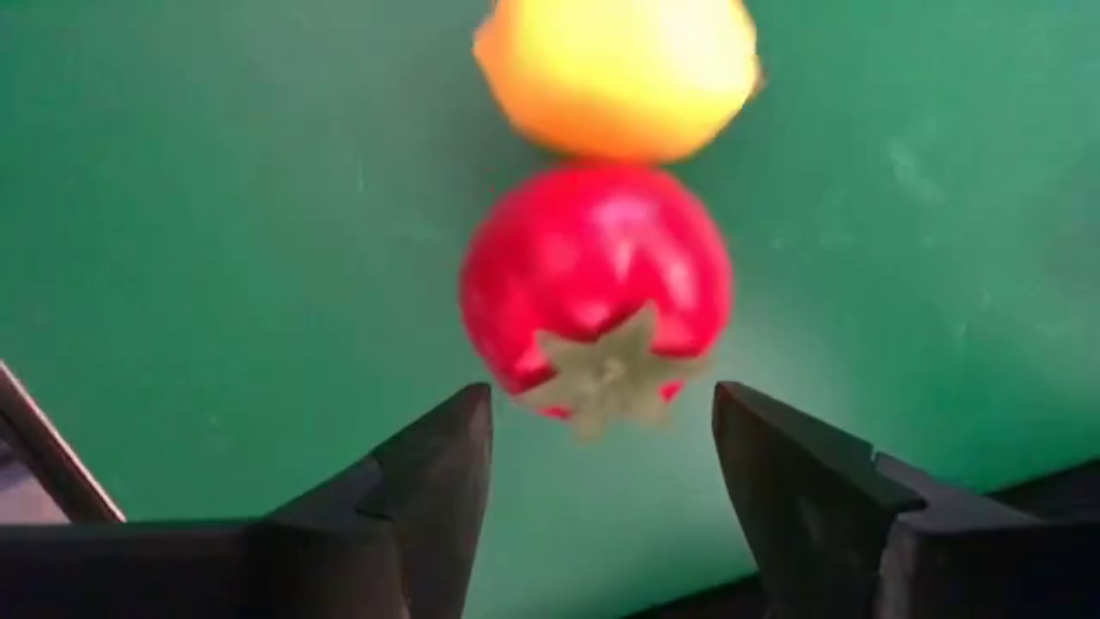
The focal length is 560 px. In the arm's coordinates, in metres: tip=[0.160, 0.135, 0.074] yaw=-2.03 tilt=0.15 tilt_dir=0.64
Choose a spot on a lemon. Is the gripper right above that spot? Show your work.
Lemon: at (624, 76)
Going straight down, the gripper lands at: (616, 384)
Gap right in the picture ≈ -0.002 m
Gap up in the picture ≈ 0.064 m
Picture right, in the arm's axes = (cos(yaw), sin(yaw)) = (cos(-2.03), sin(-2.03)) = (-0.443, -0.896)
Picture up, in the arm's axes = (-sin(yaw), cos(yaw)) = (0.896, -0.443)
Move = gap right × picture right + gap up × picture up = -0.002 × (-0.443, -0.896) + 0.064 × (0.896, -0.443) = (0.058, -0.027) m
New position = tip + move = (0.160, 0.135) + (0.058, -0.027) = (0.218, 0.108) m
Distance to move = √(0.058² + (-0.027)²) = 0.064 m
Lined up (within 0.02 m)? 0.064 ≥ 0.02, so no
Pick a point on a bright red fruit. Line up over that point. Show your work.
Bright red fruit: at (597, 293)
Going straight down, the gripper lands at: (616, 384)
Gap right in the picture ≈ -0.004 m
Gap up in the picture ≈ 0.020 m
Picture right, in the arm's axes = (cos(yaw), sin(yaw)) = (cos(-2.03), sin(-2.03)) = (-0.443, -0.896)
Picture up, in the arm's axes = (-sin(yaw), cos(yaw)) = (0.896, -0.443)
Move = gap right × picture right + gap up × picture up = -0.004 × (-0.443, -0.896) + 0.020 × (0.896, -0.443) = (0.020, -0.005) m
New position = tip + move = (0.160, 0.135) + (0.020, -0.005) = (0.180, 0.130) m
Distance to move = √(0.020² + (-0.005)²) = 0.021 m
Lined up before the move (within 0.02 m)? 0.021 ≥ 0.02, so no
